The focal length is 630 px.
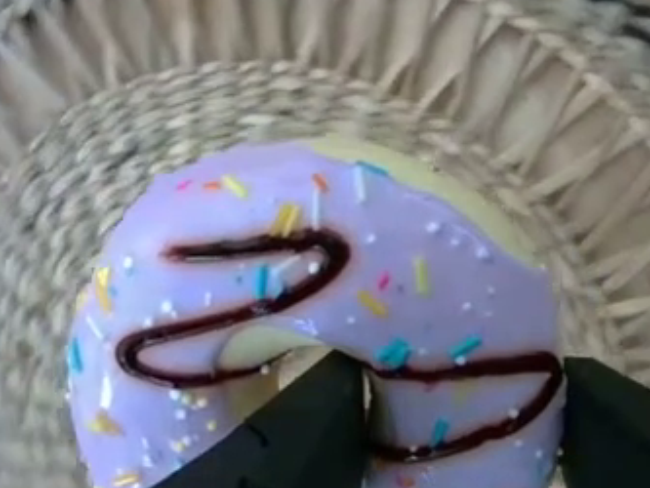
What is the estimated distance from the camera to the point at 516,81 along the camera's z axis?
181 mm

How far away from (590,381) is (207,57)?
0.166 m

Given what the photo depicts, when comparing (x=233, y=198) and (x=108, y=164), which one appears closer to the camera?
(x=233, y=198)

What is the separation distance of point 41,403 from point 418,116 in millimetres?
168

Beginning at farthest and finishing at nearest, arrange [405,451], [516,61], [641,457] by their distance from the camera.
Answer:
[516,61] > [405,451] > [641,457]

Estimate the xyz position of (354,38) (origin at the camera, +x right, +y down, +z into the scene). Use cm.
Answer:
(1.0, -6.3, 19.6)

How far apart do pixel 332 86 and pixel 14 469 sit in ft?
0.596

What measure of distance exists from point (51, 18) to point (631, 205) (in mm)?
197

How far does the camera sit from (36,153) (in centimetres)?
23.2

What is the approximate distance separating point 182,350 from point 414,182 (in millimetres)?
41

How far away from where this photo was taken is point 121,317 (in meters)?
0.097

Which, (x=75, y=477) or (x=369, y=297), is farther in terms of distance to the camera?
(x=75, y=477)

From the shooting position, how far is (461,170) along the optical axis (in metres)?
0.188

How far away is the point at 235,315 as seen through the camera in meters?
0.091

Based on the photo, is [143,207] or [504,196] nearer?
[143,207]

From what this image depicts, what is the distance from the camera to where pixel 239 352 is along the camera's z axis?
0.094m

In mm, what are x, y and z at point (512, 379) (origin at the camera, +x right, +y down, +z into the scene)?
(26, 19, 84)

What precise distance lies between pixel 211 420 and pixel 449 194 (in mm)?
49

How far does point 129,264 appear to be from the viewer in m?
0.095

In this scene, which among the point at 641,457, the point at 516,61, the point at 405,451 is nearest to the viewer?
the point at 641,457

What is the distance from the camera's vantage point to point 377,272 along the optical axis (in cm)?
8.5

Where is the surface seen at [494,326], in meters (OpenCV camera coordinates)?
(0.023, 0.011, 0.084)

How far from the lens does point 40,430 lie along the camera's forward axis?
0.240m
